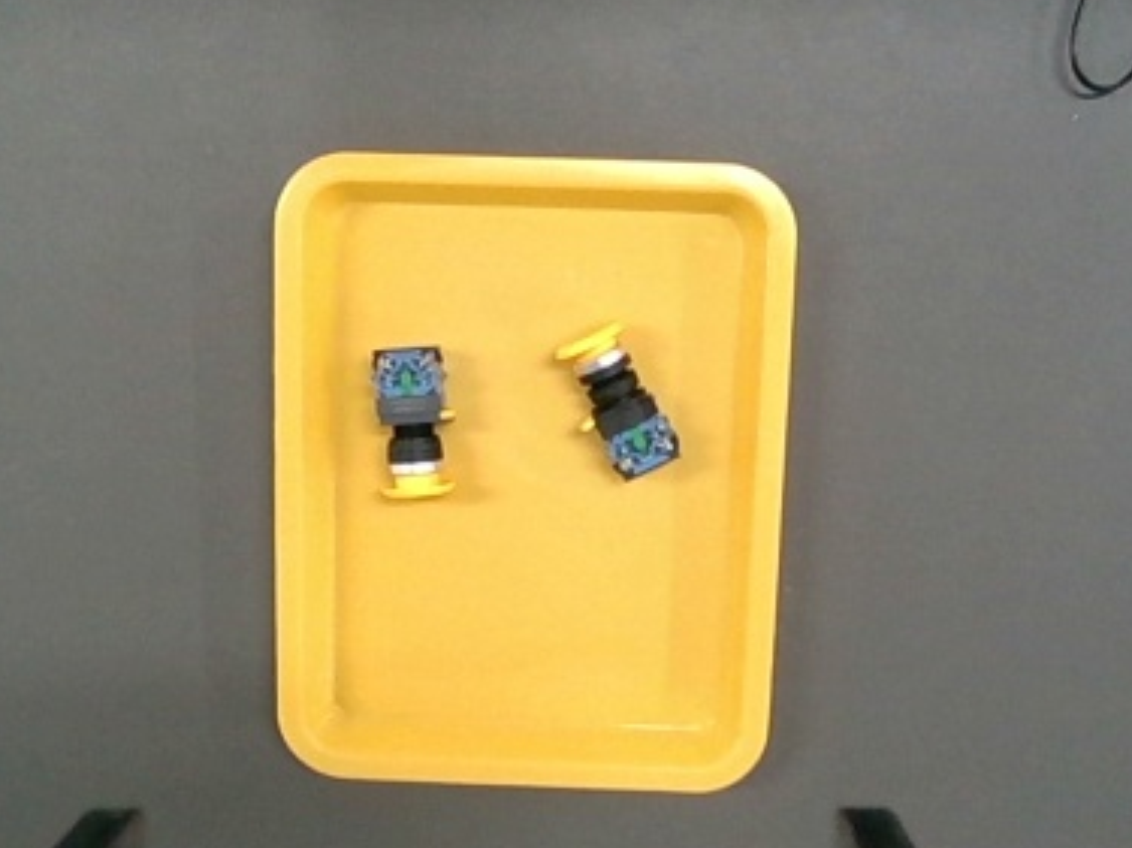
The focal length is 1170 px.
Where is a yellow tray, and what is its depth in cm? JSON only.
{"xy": [553, 623], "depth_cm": 64.8}
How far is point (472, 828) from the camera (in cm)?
66.7
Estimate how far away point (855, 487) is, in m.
0.632
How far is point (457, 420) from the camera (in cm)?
63.4
